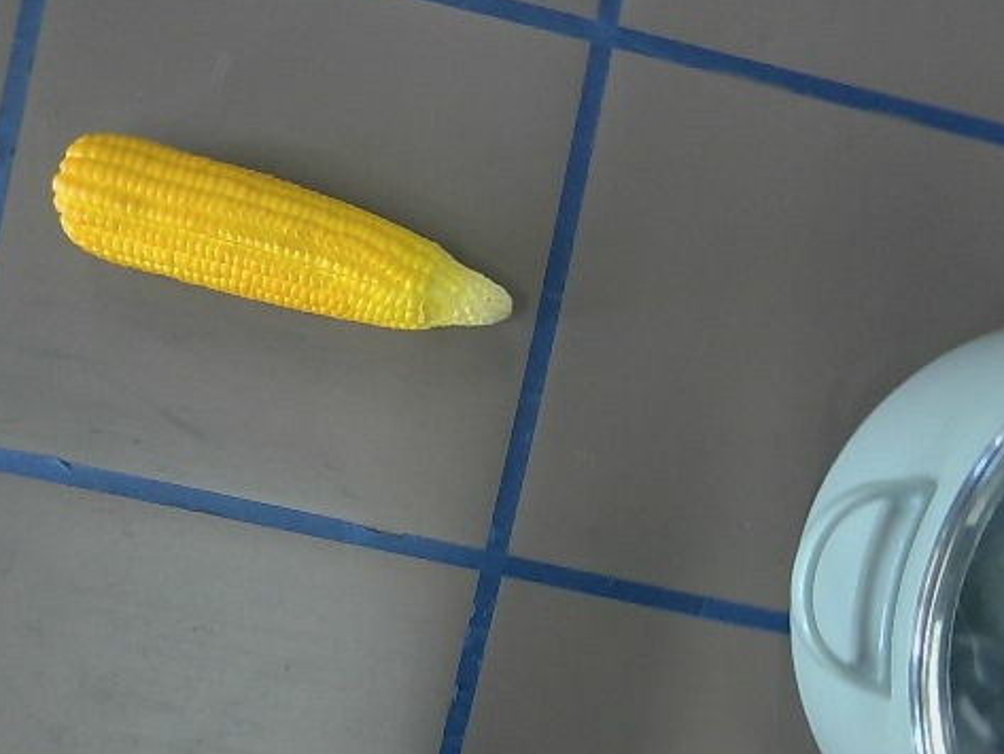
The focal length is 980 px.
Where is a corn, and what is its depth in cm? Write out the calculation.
Position in the image: (147, 207)
Edge pixels: (53, 181), (510, 303)
Span in the image = √((510 − 53)² + (303 − 181)²) = 473 px
Physical span ≈ 18.3 cm
Depth = focal length × physical span / span in the image = 980 × 18.3 / 473 = 37.9 cm
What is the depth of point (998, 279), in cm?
45.1
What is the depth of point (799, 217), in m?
0.443
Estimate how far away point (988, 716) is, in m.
0.416
